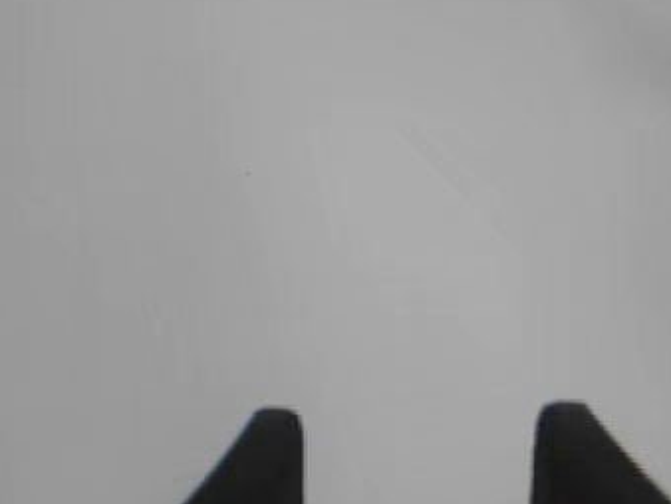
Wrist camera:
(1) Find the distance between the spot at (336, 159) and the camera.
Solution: 17.8 inches
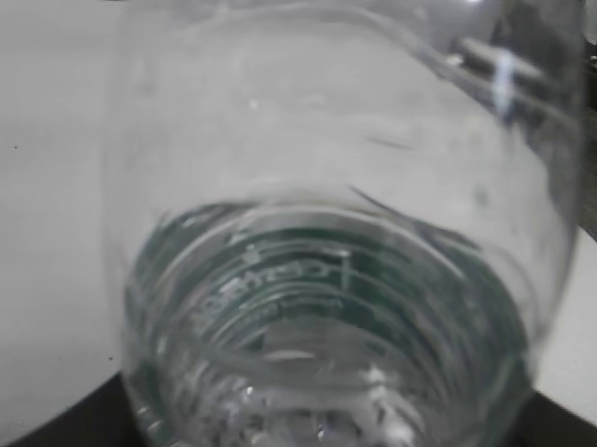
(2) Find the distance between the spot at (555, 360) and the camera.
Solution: 7.9 inches
